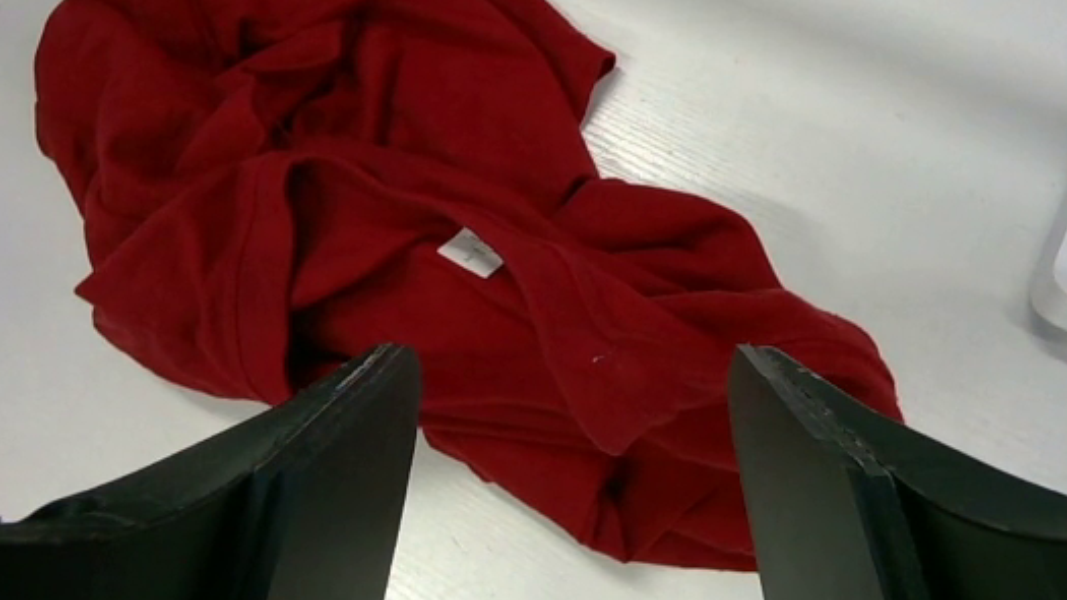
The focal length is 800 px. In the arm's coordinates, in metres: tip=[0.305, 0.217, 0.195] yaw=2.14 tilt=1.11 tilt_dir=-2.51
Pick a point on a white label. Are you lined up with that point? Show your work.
White label: pixel (466, 249)
Going straight down, the gripper lands at: (613, 395)
Error right in the image ≈ -0.062 m
Error up in the image ≈ 0.061 m
Image right, in the arm's axes = (cos(yaw), sin(yaw)) = (cos(2.14), sin(2.14)) = (-0.539, 0.842)
Image up, in the arm's axes = (-sin(yaw), cos(yaw)) = (-0.842, -0.539)
Move = error right * image right + error up * image up = -0.062 * (-0.539, 0.842) + 0.061 * (-0.842, -0.539) = (-0.018, -0.085) m
Target = tip + move = (0.305, 0.217) + (-0.018, -0.085) = (0.287, 0.132) m
Length of the move = sqrt((-0.018)^2 + (-0.085)^2) = 0.087 m
Lined up (within 0.02 m)? 0.087 >= 0.02, so no
